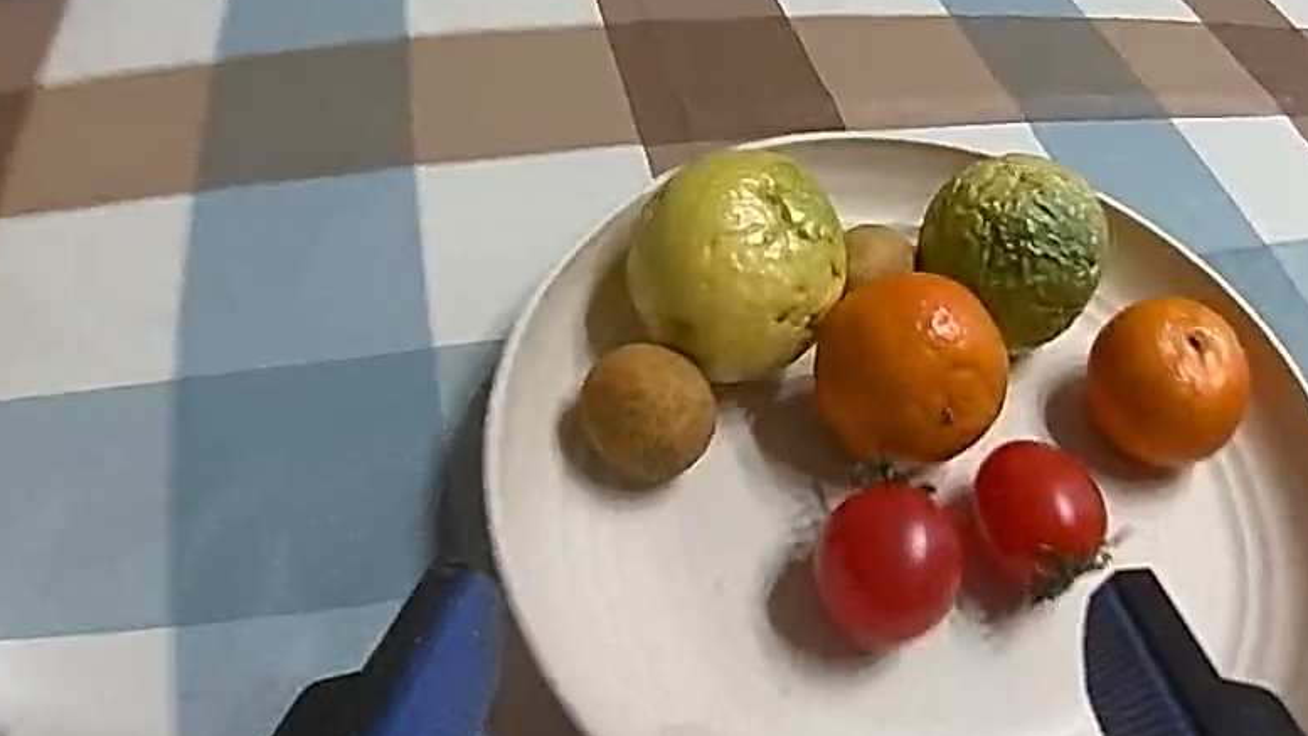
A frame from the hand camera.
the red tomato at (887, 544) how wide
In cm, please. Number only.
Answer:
2.9
